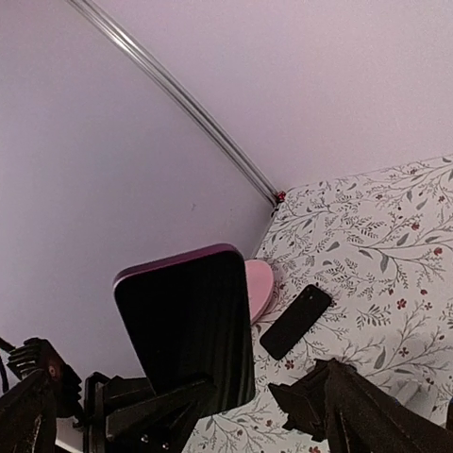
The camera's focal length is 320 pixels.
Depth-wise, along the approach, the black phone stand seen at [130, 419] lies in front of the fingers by 0.053 metres.
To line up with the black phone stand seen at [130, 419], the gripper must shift left.
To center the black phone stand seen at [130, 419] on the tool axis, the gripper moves 0.038 metres left and 0.114 metres down.
